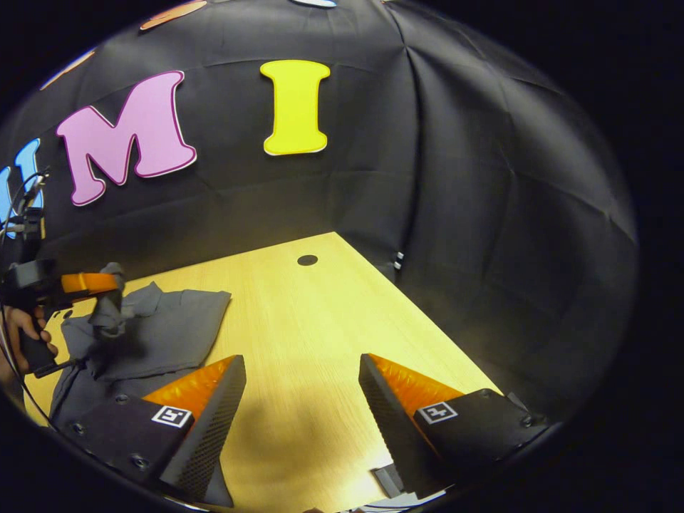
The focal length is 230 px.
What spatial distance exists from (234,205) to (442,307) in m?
0.824

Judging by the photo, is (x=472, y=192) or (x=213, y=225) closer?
(x=213, y=225)

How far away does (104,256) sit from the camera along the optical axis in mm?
394

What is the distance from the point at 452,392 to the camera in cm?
8.7

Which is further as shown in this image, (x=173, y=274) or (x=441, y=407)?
(x=173, y=274)

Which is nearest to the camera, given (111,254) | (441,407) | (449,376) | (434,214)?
(441,407)

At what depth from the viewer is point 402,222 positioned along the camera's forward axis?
0.839 metres

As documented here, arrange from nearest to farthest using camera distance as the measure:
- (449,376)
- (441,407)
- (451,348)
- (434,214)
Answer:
(441,407) → (449,376) → (451,348) → (434,214)

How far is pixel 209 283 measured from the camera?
522 millimetres

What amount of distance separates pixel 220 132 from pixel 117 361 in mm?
615

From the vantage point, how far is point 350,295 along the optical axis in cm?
49.3

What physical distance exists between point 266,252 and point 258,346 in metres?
0.380

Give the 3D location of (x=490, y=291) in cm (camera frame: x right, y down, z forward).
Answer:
(52.3, 12.6, 66.4)

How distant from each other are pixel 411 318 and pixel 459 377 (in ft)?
0.557

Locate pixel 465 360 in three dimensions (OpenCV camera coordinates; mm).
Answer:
(223, 194, 315)

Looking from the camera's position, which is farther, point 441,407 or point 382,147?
point 382,147

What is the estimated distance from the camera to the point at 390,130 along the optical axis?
610mm

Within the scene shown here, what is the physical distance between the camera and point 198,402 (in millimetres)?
69

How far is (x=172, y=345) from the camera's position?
30.6cm

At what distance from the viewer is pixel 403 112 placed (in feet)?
1.920

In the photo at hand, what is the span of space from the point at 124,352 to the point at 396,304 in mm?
587

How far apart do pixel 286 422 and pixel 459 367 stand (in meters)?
0.285

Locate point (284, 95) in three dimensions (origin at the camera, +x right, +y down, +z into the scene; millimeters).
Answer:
(-111, -442, 409)
